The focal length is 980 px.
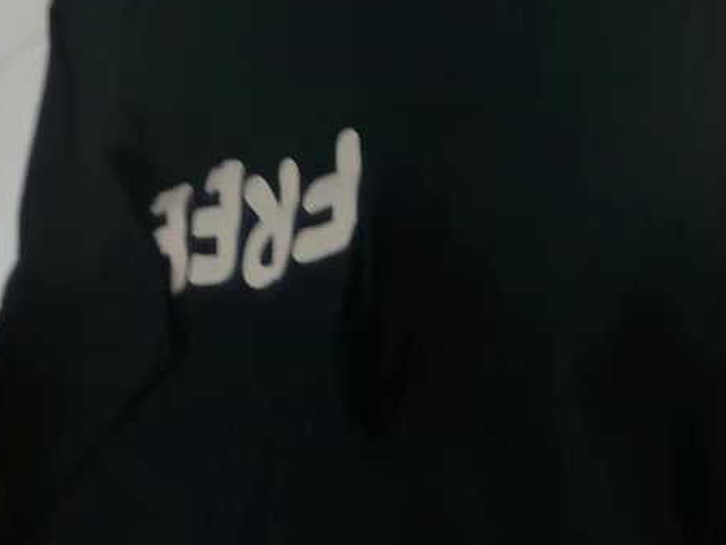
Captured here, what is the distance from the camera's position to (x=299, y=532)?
0.326 meters

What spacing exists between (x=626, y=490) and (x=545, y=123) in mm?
114

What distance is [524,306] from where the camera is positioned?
28.0cm

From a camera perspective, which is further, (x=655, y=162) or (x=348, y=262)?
(x=348, y=262)

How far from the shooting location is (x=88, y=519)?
44.2 cm

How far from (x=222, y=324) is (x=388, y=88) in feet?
0.393

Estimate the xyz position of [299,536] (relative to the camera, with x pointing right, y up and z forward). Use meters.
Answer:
(-0.021, -0.088, 0.326)

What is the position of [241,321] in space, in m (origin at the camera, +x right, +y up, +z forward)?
(-0.049, -0.020, 0.395)

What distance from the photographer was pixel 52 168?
590 millimetres

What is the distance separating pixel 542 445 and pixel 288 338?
133mm

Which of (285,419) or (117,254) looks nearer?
(285,419)

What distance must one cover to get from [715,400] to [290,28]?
10.49 inches

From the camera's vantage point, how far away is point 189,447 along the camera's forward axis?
0.396m

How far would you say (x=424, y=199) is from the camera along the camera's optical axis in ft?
1.074

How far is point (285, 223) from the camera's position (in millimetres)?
389

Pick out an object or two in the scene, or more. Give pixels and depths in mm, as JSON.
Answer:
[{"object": "shirt", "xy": [523, 147], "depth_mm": 299}]

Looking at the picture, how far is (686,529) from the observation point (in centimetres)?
22.9

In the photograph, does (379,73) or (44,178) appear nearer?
(379,73)
